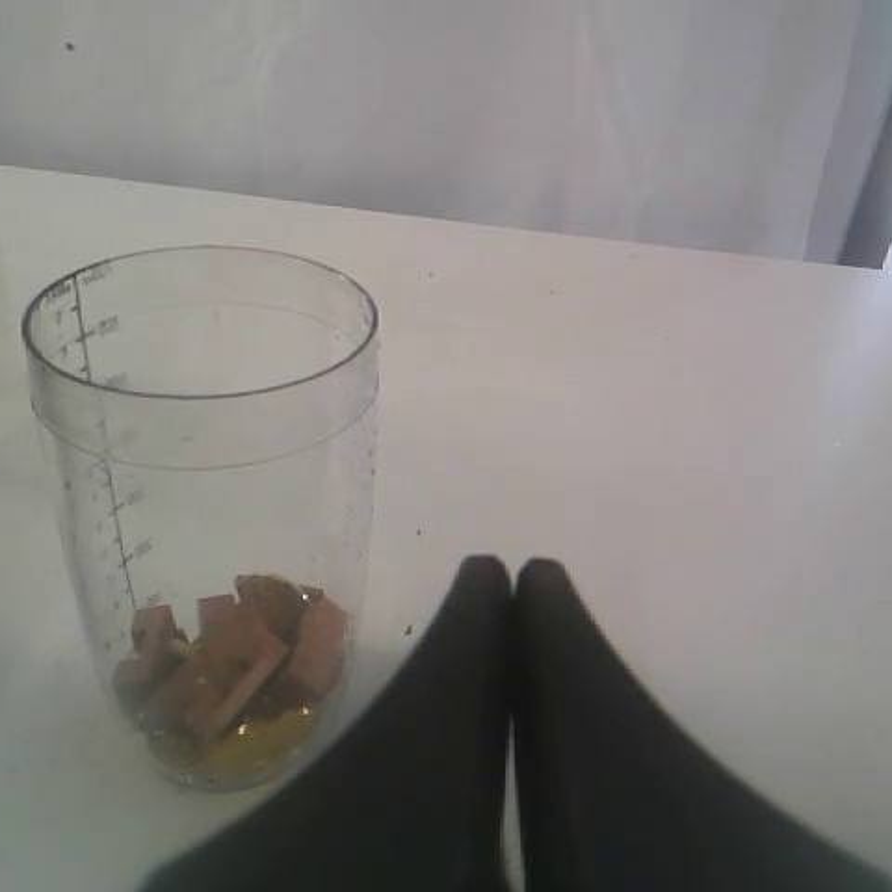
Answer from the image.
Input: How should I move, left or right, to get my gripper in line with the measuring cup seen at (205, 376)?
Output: left
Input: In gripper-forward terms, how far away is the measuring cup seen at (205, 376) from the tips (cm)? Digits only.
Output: 15.0
